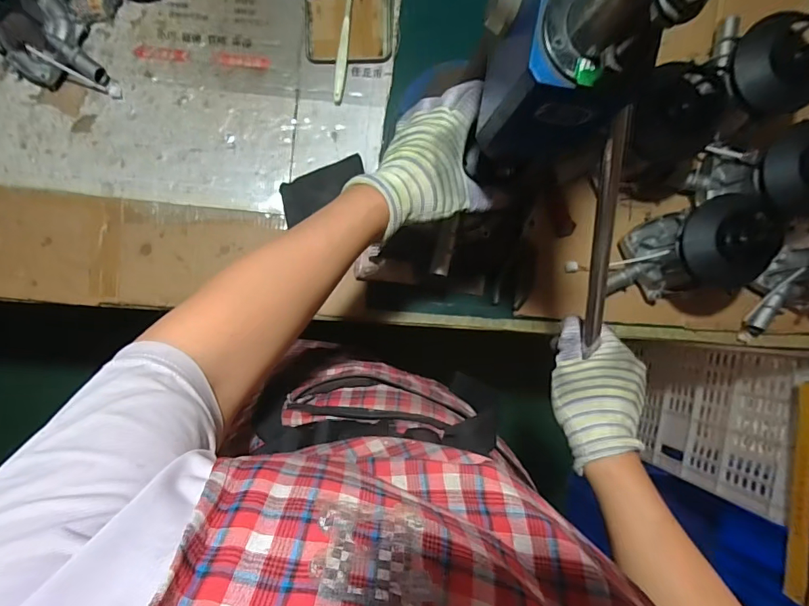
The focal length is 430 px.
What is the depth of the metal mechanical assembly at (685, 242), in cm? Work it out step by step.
Edges: (610, 270), (783, 245)
True span: about 22.2 cm
Span in pixels = sqrt((783 - 610)^2 + (270 - 245)^2) = 175 px
Distance from the camera = focal length * true span / span in pixels = 430 * 22.2 / 175 = 54.5 cm
